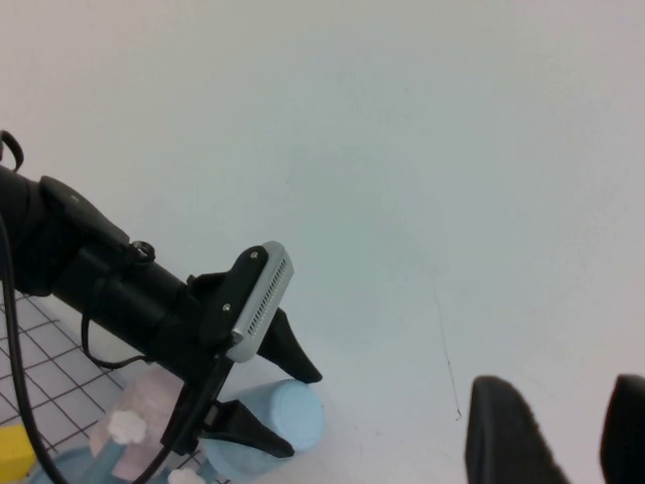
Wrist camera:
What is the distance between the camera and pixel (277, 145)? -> The camera is 50.4 cm from pixel (277, 145).
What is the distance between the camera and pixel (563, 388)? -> The camera is 43.5 cm from pixel (563, 388).
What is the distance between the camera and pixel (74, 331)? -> The camera is 65.2 cm from pixel (74, 331).
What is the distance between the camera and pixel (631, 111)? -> The camera is 38.2 cm from pixel (631, 111).
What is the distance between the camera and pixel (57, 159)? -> The camera is 61.9 cm from pixel (57, 159).
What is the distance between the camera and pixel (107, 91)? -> The camera is 57.4 cm from pixel (107, 91).
